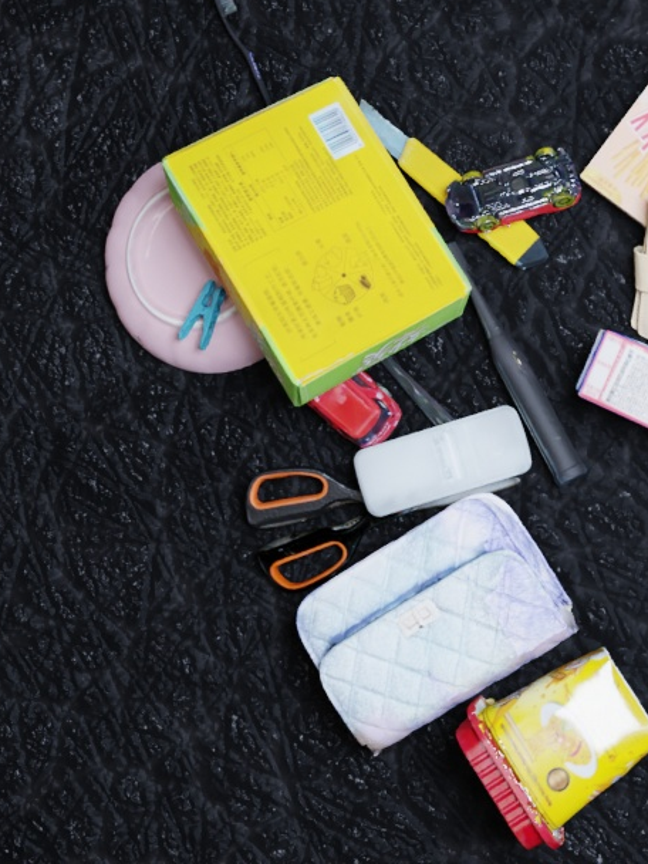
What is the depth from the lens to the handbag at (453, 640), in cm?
100.1
